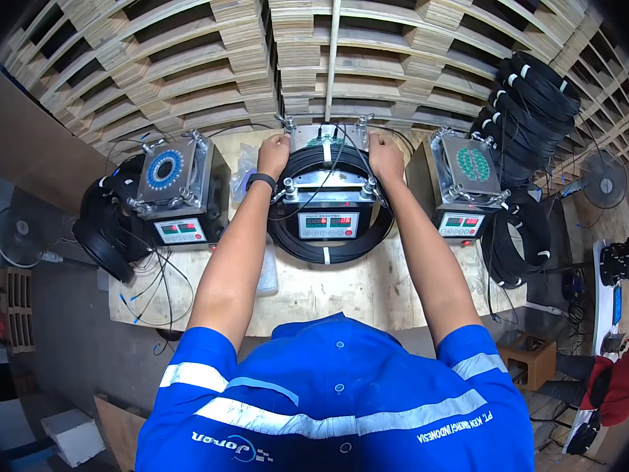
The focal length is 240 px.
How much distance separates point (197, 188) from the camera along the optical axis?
0.568 meters

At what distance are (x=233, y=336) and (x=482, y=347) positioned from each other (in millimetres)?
312

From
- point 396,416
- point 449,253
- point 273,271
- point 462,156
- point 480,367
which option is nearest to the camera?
point 396,416

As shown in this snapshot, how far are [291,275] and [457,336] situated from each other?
561 millimetres

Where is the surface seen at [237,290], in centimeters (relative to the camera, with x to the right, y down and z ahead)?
(-10.4, 7.3, 31.0)

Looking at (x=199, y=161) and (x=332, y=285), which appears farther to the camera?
(x=332, y=285)

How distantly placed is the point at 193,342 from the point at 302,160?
39.2cm

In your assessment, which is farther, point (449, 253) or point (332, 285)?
point (332, 285)

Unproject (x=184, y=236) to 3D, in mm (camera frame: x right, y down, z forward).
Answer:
(-384, -1, 645)

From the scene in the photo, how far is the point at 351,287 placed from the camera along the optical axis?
29.00 inches

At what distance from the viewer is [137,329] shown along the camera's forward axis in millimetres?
1337

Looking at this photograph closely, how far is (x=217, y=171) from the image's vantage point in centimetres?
85.4

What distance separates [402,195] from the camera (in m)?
0.413

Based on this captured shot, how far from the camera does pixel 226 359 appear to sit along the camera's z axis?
0.236 meters

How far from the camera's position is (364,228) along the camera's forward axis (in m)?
0.641

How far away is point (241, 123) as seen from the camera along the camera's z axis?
986 mm

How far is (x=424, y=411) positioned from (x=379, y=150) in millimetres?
451

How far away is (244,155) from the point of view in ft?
2.313

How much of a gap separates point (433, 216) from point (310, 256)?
1.155ft

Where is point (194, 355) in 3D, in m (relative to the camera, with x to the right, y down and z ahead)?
(-0.130, 0.128, 0.217)

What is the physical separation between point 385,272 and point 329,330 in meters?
0.443

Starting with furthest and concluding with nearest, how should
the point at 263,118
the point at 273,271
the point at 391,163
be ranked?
1. the point at 263,118
2. the point at 273,271
3. the point at 391,163

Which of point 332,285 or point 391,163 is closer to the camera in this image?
point 391,163
